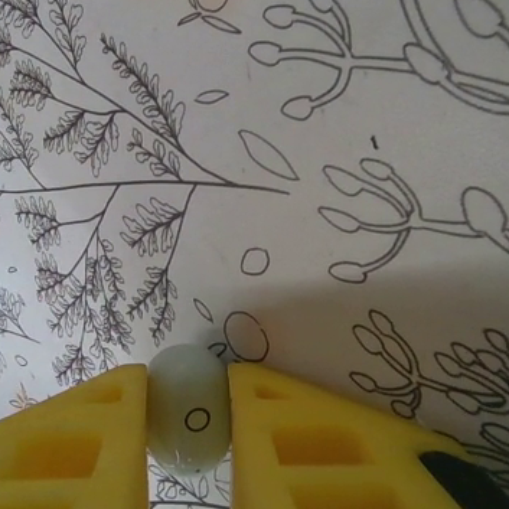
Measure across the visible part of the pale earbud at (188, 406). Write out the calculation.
Real size ≈ 2.0 cm
Edges: (188, 343), (190, 473)
Apparent size = √((190 − 188)² + (473 − 343)²) = 130 px
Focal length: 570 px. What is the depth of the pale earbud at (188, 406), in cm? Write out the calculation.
Distance from the camera = focal length × real size ÷ apparent size = 570 × 2.0 ÷ 130 = 8.8 cm
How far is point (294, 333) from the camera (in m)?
0.09
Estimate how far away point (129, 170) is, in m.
0.10
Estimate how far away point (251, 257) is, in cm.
8.8
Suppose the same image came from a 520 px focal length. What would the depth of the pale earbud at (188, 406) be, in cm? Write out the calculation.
Distance from the camera = focal length × real size ÷ apparent size = 520 × 2.0 ÷ 130 = 8.0 cm
